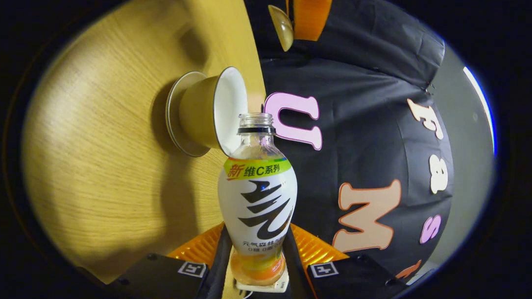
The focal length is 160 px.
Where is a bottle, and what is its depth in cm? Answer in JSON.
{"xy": [257, 187], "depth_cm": 9.1}
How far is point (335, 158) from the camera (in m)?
0.652
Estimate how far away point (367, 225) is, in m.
0.511
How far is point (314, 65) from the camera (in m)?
0.628
